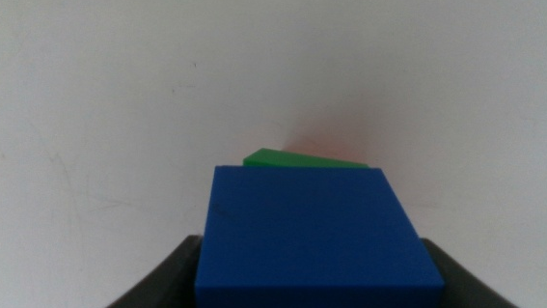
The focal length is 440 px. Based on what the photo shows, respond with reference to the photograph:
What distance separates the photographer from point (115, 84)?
0.26 meters

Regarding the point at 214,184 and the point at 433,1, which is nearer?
the point at 214,184

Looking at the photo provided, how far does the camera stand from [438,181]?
0.815 feet

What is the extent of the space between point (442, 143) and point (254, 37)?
123 mm

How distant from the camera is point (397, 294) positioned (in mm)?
100

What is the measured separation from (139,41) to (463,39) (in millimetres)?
185

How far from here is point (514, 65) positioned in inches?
9.68

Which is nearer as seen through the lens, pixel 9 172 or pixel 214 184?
pixel 214 184

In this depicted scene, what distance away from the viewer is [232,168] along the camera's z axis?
0.565 ft

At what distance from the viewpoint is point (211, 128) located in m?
0.26

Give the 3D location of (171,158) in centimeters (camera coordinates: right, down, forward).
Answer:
(-6.0, 0.3, 25.9)

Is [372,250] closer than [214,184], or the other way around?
[372,250]

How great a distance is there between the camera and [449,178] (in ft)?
0.82

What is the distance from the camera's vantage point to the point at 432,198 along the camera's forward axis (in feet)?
0.82

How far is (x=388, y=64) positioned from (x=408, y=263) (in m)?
0.16

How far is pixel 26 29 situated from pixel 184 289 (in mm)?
228

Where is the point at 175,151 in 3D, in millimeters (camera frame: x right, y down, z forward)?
(-58, -2, 258)

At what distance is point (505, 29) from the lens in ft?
0.80

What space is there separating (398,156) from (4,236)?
9.56 inches

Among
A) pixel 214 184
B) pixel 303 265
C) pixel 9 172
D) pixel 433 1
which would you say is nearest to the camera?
pixel 303 265

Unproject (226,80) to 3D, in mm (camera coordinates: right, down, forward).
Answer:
(-27, -42, 251)

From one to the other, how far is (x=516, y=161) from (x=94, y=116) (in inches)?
9.67

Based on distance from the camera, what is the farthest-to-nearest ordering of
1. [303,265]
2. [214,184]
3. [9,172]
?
[9,172] > [214,184] > [303,265]
